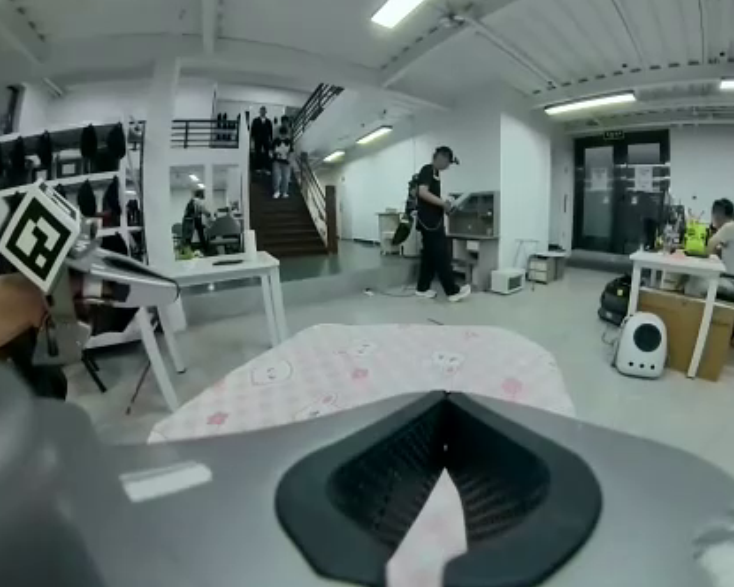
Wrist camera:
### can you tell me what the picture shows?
a wide-angle view past a dark gripper toward a pink and white patterned surface, with people, desks, shelves and a staircase in the room behind.

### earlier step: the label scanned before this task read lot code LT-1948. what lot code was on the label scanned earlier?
LT-1948

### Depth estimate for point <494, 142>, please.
2.79 metres

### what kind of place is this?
it's a big indoor workspace with white walls, desks, shelves and a staircase.

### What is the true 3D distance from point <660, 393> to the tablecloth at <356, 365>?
1.74 metres

